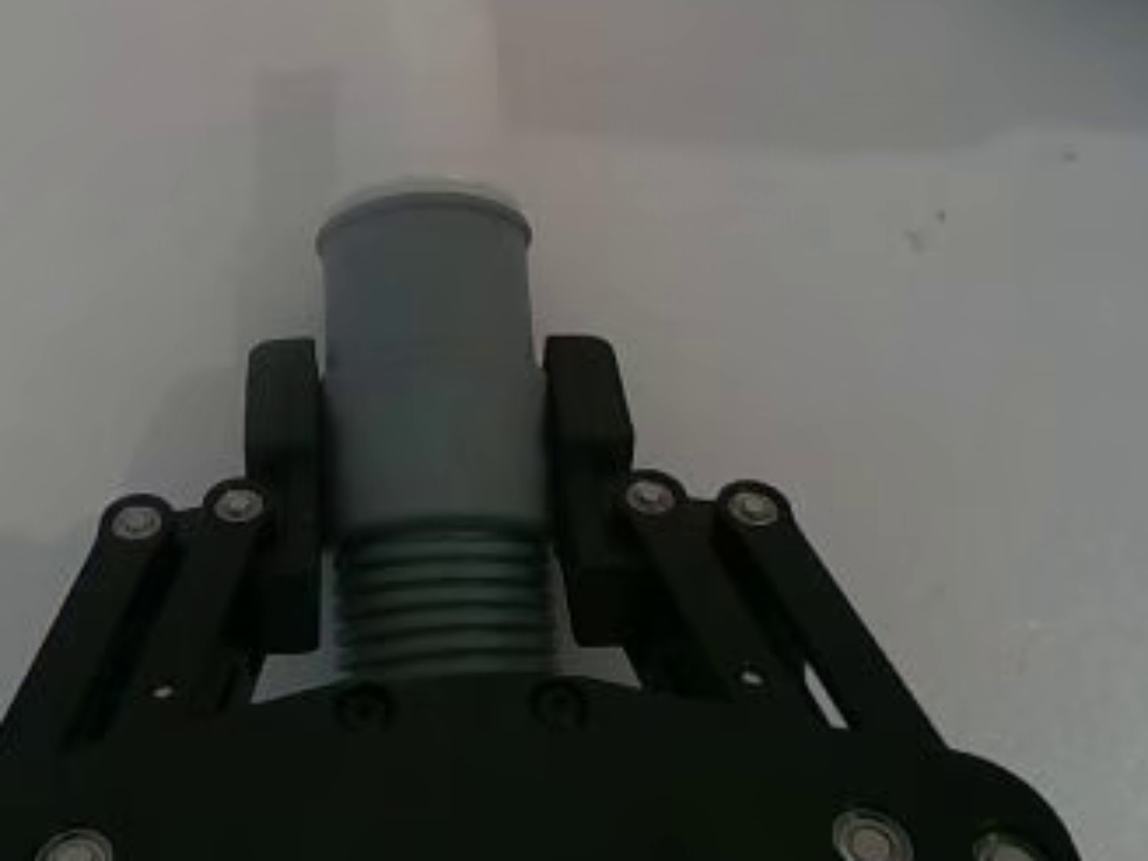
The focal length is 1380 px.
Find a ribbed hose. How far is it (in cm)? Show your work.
Location: (435, 603)
Opposite edges: (341, 607), (547, 596)
Span in the image = sqrt((547 - 341)^2 + (607 - 596)^2) = 206 px
True span: about 2.2 cm
Depth = focal length * true span / span in the image = 1380 * 2.2 / 206 = 14.7 cm
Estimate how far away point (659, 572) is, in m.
0.14
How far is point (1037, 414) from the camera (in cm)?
16.8
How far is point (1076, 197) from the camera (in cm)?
18.0
